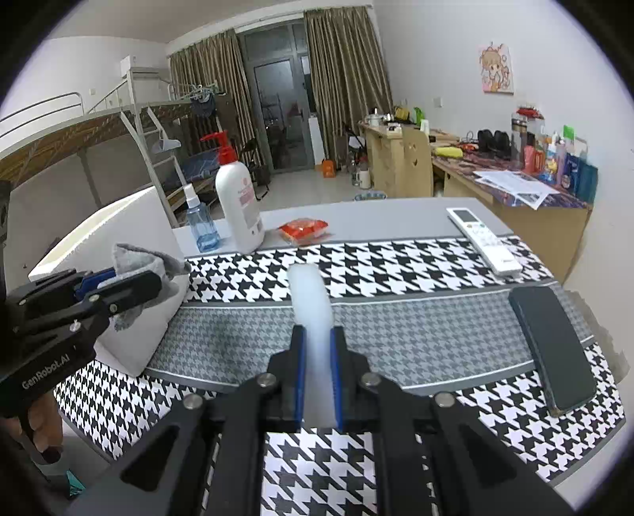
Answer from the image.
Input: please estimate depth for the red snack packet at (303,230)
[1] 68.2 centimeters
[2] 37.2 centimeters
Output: [2] 37.2 centimeters
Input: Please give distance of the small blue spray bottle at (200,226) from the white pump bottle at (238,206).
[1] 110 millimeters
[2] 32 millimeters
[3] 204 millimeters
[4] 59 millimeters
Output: [1] 110 millimeters
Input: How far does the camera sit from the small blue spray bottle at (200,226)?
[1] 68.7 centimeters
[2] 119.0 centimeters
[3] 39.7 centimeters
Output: [3] 39.7 centimeters
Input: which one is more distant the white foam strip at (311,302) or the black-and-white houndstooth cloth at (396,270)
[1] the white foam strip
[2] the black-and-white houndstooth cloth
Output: [2] the black-and-white houndstooth cloth
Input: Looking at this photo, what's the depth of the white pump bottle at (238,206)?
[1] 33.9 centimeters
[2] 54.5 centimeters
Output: [1] 33.9 centimeters
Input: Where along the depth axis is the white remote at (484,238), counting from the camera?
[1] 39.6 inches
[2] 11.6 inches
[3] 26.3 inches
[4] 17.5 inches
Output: [2] 11.6 inches
